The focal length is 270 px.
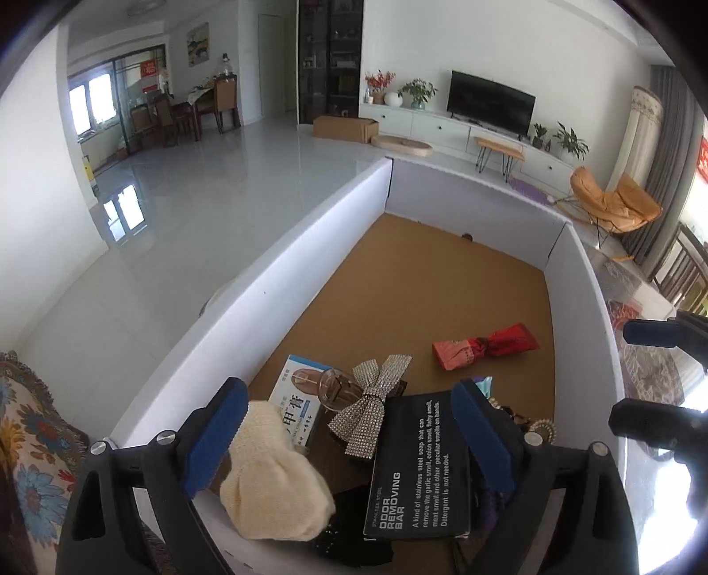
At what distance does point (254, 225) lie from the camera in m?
1.624

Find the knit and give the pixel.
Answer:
[274, 478]

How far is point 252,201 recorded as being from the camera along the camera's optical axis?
183.7 centimetres

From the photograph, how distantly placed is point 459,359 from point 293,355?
16.0 cm

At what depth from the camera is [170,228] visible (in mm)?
1652

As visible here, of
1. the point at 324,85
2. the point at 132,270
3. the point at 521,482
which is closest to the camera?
the point at 521,482

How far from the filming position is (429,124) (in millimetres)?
2397

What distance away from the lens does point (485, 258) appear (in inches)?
15.09

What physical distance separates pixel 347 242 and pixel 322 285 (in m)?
0.071

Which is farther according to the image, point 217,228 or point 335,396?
point 217,228

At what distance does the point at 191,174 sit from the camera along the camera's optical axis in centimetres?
230.1

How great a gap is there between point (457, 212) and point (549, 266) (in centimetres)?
18.1

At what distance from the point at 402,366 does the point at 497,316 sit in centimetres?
16.1

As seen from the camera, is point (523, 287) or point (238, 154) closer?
point (523, 287)

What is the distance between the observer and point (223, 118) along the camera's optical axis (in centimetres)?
324.8

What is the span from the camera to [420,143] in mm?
2533

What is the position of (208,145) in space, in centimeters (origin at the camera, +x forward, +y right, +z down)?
(295.7, -193.4, -220.5)

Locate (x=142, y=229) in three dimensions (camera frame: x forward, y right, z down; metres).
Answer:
(1.666, -1.638, -0.599)
